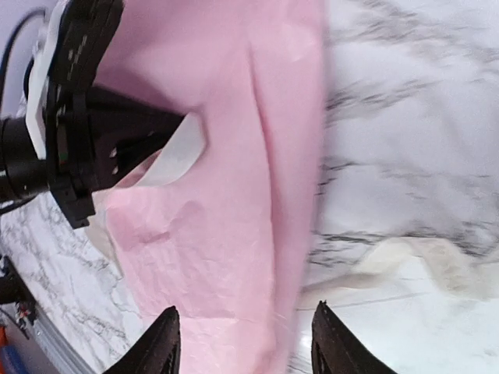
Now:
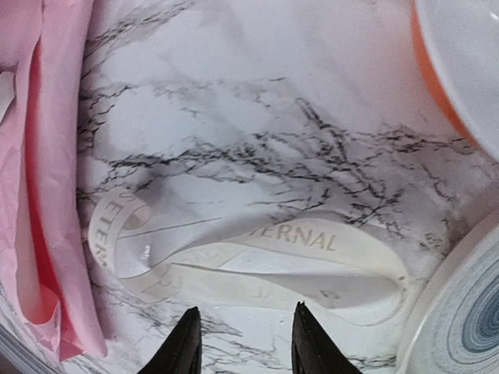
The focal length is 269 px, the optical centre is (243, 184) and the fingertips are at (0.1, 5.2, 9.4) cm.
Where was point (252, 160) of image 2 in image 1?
[460, 243]
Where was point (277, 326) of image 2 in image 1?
out of view
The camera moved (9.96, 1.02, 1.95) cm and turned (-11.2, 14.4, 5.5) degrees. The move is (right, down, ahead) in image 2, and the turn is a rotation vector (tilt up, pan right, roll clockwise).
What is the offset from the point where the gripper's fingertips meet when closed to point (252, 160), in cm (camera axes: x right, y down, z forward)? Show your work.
Same point in image 1: (460, 243)
Lens distortion: too large to triangulate
Depth ≈ 14.7 cm
Right of the camera = (x - centre x) · depth / focal length = (252 - 243) · 14.7 / 269 = 0.5 cm
Down from the camera = (y - centre y) · depth / focal length = (160 - 184) · 14.7 / 269 = -1.3 cm
Offset = (right, down, depth) - fingertips = (0.5, -1.3, 14.7) - (0.1, 5.2, 9.4) = (0.4, -6.5, 5.3) cm
Would closing now pinch that exact spot? no
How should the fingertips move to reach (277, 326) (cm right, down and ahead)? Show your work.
Same point in image 1: out of view, so can't triangulate
Depth ≈ 16.1 cm
Right of the camera ≈ 2.3 cm
Down from the camera ≈ 9.4 cm
Offset = (right, down, depth) - fingertips = (2.3, 9.4, 16.1) - (0.1, 5.2, 9.4) = (2.2, 4.2, 6.7) cm
Would closing now pinch that exact spot? no
